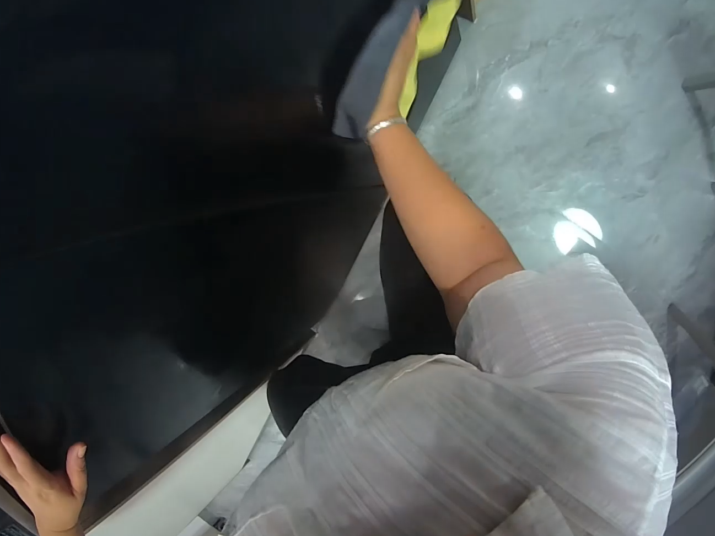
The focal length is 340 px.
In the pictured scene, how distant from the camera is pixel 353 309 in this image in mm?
944

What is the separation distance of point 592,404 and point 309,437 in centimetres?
22.0

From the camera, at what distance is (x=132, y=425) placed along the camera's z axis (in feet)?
4.132

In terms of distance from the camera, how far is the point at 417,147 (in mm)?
367

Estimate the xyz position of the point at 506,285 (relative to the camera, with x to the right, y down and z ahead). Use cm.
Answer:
(13.5, 1.6, 28.5)

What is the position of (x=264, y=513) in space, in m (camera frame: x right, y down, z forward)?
(-0.068, 0.192, 0.206)

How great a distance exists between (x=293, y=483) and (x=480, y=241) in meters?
0.294

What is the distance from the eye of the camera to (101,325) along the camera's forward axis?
107.9 centimetres

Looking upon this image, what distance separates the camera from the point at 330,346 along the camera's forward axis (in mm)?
1006

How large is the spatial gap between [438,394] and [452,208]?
0.206 meters

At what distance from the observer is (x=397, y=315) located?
546mm

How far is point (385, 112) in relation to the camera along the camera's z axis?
1.192 feet

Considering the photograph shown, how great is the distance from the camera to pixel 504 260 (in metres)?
0.343

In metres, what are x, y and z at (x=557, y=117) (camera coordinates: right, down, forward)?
(0.474, -0.348, 0.636)

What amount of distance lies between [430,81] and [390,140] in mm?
438

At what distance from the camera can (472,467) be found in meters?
0.163

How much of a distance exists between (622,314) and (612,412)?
9.3 centimetres
